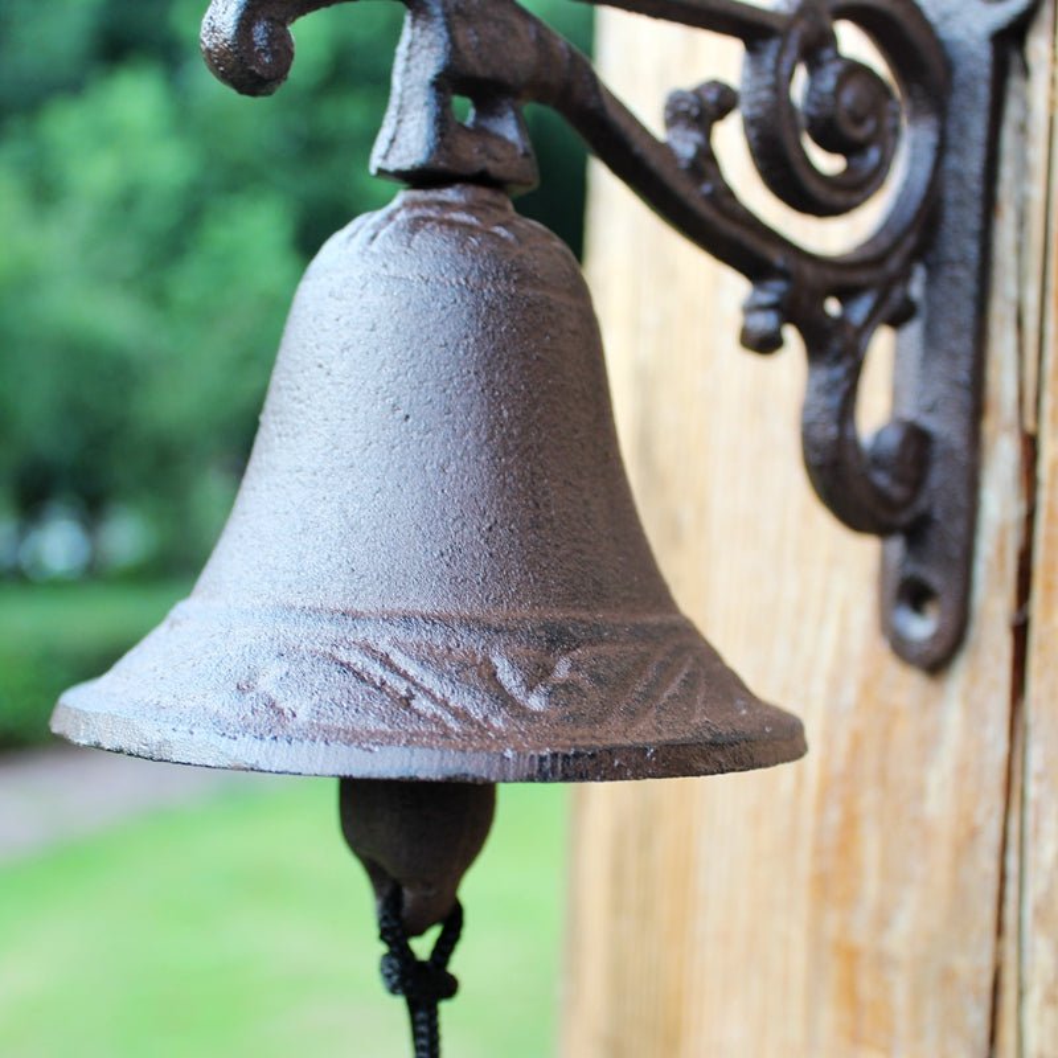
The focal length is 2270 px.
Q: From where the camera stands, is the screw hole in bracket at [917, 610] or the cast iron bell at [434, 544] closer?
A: the cast iron bell
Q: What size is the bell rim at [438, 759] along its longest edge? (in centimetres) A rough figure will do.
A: 10 centimeters
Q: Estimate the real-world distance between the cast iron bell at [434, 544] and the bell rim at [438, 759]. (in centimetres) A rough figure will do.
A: 4 centimeters
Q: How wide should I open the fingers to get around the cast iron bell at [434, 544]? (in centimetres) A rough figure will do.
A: 9 centimeters
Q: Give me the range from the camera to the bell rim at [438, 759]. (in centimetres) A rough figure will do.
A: 31 centimeters
